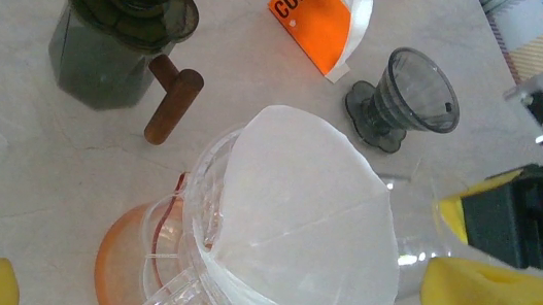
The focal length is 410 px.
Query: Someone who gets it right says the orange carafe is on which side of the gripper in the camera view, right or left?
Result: left
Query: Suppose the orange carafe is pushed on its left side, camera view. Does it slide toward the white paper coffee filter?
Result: yes
